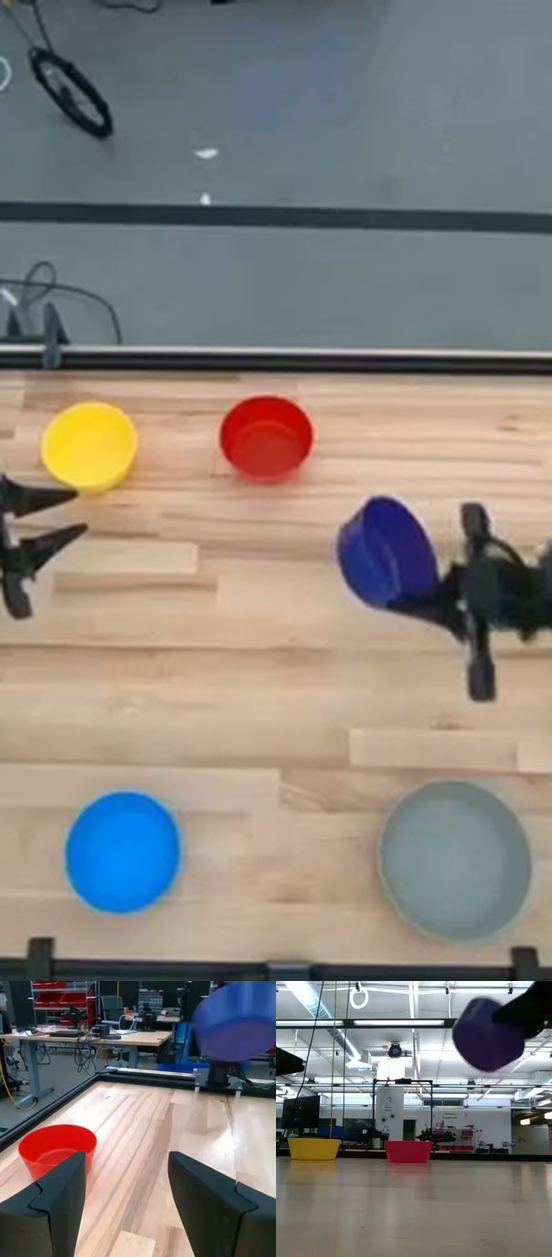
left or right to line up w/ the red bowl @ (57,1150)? left
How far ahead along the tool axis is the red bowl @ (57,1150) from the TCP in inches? 11.6
